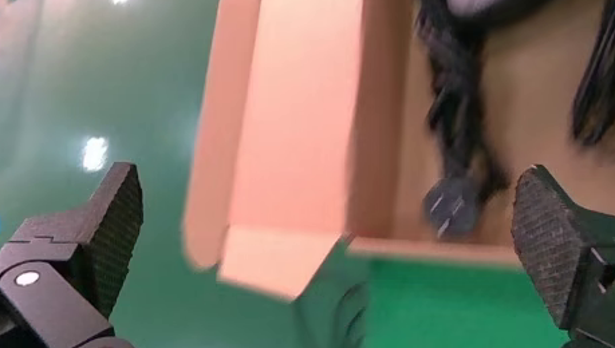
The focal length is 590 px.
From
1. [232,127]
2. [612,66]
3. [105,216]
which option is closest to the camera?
[105,216]

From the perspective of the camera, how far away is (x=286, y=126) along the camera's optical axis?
470 millimetres

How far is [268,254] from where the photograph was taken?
462 millimetres

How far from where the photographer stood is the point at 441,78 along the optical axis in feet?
1.272

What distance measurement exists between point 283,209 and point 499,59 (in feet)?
0.634

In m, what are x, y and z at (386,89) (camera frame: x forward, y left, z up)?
(0.411, -0.055, 0.060)

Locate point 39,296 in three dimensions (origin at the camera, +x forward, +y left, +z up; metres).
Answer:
(0.101, 0.047, -0.021)

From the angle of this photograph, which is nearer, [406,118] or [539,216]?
[539,216]

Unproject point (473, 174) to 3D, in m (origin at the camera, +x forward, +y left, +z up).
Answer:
(0.374, -0.105, 0.000)

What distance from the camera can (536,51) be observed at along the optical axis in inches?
14.62

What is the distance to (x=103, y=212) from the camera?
0.130 meters

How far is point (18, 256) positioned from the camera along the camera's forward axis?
11.4 cm

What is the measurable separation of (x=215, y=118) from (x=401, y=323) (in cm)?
25.2

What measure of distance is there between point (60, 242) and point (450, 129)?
0.992 ft

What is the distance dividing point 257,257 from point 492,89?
0.220 m

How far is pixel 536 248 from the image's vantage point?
14.7 centimetres

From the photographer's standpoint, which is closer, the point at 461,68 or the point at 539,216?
the point at 539,216

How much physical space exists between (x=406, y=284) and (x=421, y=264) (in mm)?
18

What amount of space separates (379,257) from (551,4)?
203mm

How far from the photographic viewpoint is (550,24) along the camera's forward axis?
0.368 metres

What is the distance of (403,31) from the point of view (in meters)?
0.421

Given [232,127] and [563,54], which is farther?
[232,127]

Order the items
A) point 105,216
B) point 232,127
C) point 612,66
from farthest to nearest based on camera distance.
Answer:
point 232,127
point 612,66
point 105,216
